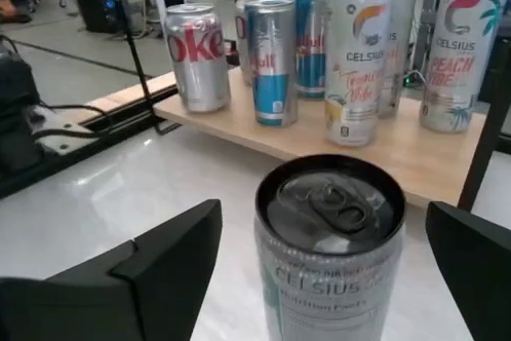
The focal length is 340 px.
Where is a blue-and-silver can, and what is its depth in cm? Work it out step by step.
Position in the image: (270, 61)
Edges: (251, 63), (294, 61)
Apparent size = sqrt((294 - 251)^2 + (63 - 61)^2) = 43 px
Actual size ≈ 4.6 cm
Distance = focal length * actual size / apparent size = 340 * 4.6 / 43 = 36.4 cm
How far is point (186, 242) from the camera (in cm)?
7.9
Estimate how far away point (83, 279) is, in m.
0.058
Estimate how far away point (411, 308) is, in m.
0.256
